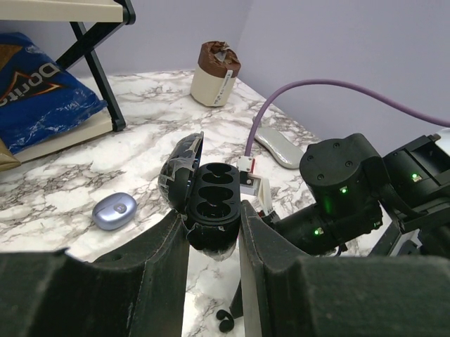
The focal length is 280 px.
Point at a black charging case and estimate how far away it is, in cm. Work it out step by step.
Position in the image: (204, 193)
Endpoints: (177, 143), (235, 244)
Apparent size = sqrt((235 - 177)**2 + (244 - 143)**2) = 116 px
Physical size ~ 5.3 cm
Depth = focal length * physical size / apparent size = 280 * 5.3 / 116 = 12.8 cm
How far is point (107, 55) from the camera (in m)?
0.676
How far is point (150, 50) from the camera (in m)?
0.747
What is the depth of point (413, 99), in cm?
65.7
